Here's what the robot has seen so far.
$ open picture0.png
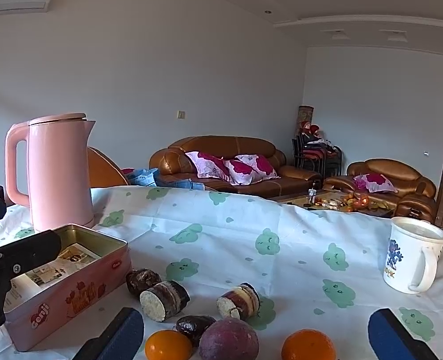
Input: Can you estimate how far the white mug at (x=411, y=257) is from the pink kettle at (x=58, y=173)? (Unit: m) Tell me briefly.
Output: roughly 0.59 metres
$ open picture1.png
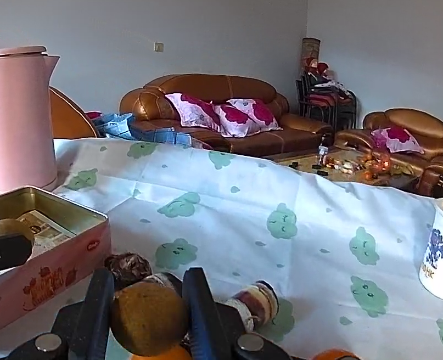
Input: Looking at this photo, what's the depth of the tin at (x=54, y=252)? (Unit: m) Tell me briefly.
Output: About 0.26 metres from the camera.
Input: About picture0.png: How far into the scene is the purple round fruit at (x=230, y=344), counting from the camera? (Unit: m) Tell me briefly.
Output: 0.18 metres from the camera.
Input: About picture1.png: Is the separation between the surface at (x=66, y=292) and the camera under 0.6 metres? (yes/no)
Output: yes
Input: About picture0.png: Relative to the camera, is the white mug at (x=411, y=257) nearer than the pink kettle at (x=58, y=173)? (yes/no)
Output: yes
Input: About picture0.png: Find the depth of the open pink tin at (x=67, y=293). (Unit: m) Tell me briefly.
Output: 0.24 metres.
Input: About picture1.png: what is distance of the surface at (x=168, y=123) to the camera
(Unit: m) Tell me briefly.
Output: 2.47 metres from the camera.
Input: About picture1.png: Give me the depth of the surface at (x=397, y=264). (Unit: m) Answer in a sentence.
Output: I'd say 0.40 metres.
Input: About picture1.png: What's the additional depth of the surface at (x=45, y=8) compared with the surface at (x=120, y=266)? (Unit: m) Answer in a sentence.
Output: My estimate is 1.81 metres.
